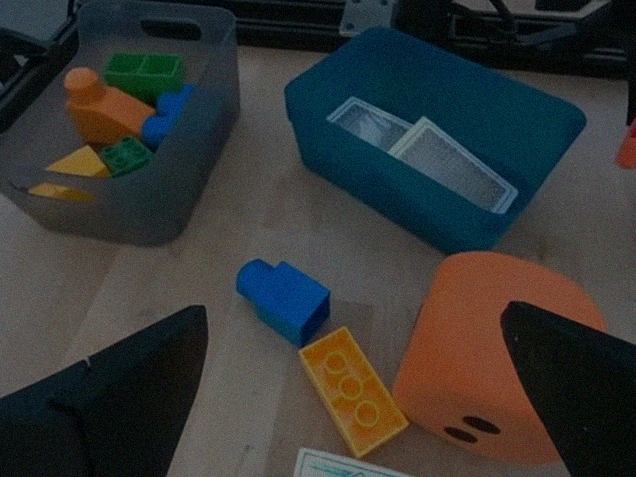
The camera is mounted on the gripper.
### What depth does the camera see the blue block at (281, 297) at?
25.6 cm

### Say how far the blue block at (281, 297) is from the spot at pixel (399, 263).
9.5 cm

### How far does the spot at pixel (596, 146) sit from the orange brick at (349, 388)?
30.7 cm

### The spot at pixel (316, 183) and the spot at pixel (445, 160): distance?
10.2 cm

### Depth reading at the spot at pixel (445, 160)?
31.2 cm

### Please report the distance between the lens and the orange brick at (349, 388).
24.0 cm

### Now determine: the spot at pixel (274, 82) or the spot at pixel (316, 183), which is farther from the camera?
The spot at pixel (274, 82)

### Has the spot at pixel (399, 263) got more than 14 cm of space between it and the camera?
Yes

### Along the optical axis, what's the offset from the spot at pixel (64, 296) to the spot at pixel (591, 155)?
7.2 cm

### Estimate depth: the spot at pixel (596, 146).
37.1 cm

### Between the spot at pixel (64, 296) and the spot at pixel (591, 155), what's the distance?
42.9 cm

